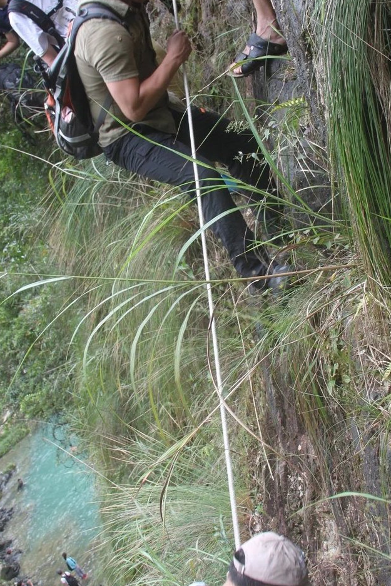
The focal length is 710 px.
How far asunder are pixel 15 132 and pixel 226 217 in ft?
13.1

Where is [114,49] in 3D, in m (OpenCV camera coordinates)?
(-0.28, -0.84, 2.40)

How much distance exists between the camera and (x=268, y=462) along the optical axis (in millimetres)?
2704

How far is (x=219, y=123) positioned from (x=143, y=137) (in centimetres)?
62

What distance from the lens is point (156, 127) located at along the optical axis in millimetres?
2674

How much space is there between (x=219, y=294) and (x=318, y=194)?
0.79 m

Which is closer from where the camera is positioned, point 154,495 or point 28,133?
point 154,495

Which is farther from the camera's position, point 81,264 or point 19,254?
point 19,254

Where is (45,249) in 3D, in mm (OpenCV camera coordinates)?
(-1061, -314, 5049)

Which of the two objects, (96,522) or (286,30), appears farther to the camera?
(96,522)

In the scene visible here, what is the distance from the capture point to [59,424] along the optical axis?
6.31m

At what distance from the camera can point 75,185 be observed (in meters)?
4.39

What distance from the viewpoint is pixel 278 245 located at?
2514mm

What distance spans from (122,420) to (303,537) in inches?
62.5

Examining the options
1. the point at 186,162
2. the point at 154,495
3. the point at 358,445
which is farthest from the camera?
the point at 154,495

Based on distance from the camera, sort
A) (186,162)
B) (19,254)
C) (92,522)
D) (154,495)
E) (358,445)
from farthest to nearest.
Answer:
(92,522) > (19,254) > (154,495) > (186,162) > (358,445)

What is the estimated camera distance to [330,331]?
200 centimetres

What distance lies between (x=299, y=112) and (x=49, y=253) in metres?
3.01

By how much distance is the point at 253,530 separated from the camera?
2.91m

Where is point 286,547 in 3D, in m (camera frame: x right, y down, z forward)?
(0.20, 0.56, 1.62)

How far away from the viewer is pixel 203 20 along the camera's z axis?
3535 millimetres

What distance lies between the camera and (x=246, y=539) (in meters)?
2.93

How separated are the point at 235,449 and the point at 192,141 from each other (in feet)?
4.58
